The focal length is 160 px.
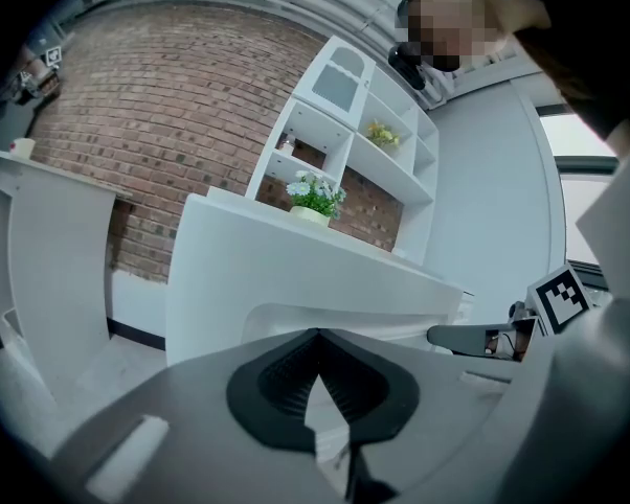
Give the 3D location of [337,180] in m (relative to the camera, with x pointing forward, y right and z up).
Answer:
(0.561, 0.084, 0.270)

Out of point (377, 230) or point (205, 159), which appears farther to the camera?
point (377, 230)

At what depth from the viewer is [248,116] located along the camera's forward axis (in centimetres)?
65.0

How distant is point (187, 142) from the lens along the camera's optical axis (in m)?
0.555

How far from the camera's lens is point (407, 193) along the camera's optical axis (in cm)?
91.3

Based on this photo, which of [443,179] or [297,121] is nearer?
[297,121]

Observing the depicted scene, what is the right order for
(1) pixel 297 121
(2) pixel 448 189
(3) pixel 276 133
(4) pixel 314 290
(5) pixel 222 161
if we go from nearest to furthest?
(4) pixel 314 290, (3) pixel 276 133, (1) pixel 297 121, (5) pixel 222 161, (2) pixel 448 189

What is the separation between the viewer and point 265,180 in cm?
74.0

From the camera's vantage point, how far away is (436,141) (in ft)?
2.845

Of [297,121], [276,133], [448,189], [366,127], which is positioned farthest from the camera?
[448,189]

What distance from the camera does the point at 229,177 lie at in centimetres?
67.5

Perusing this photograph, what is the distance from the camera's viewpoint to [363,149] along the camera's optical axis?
65.8 centimetres

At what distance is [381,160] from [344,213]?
0.378 metres

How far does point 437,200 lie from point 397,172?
0.743m

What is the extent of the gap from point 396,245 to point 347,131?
0.817 meters

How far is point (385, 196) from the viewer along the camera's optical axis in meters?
1.095

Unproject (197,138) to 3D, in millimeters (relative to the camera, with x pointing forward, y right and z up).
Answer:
(571, -580, 557)

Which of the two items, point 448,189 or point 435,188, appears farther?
point 448,189

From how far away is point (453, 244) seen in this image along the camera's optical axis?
96.7 centimetres

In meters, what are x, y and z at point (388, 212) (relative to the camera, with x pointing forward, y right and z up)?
(1.128, 0.565, 0.303)

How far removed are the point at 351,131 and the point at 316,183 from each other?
0.390m

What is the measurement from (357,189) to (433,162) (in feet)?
2.022

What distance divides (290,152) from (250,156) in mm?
245
